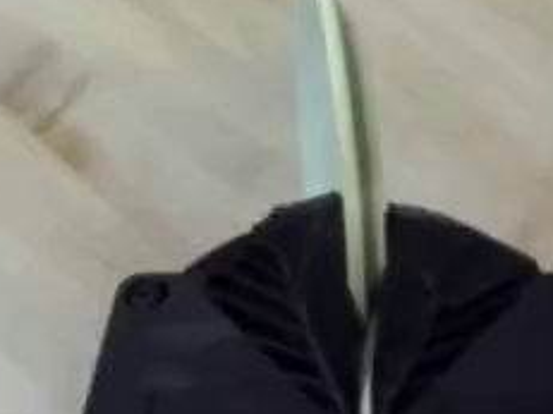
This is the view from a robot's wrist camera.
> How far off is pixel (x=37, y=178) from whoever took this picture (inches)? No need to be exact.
Somewhere near 19 in.
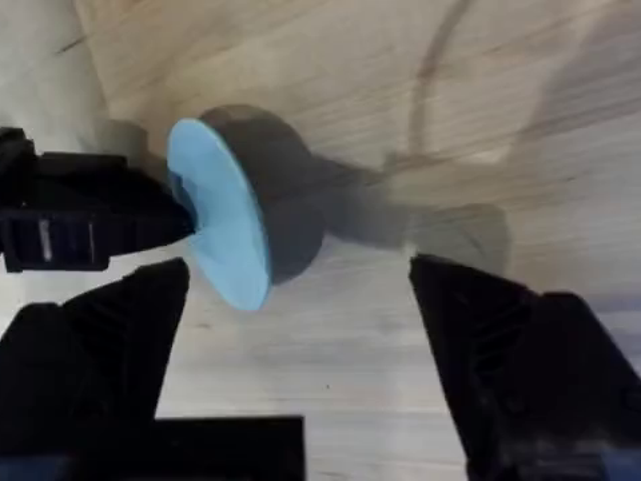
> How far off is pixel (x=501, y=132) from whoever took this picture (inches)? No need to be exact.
Somewhere near 9 in.
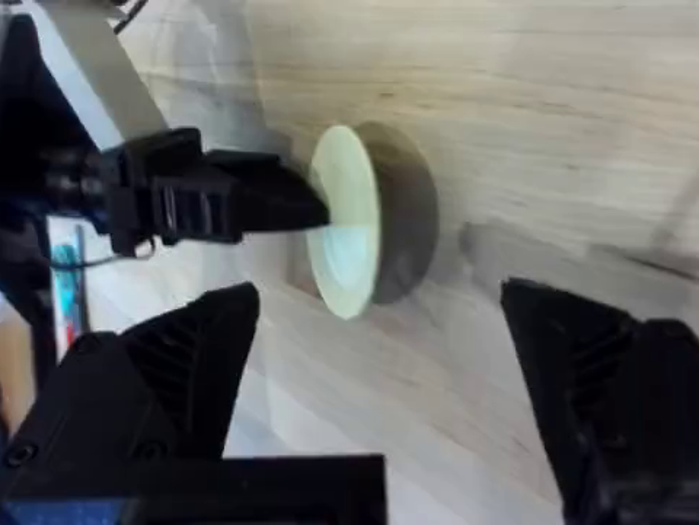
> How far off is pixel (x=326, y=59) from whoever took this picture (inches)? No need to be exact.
Somewhere near 14 in.
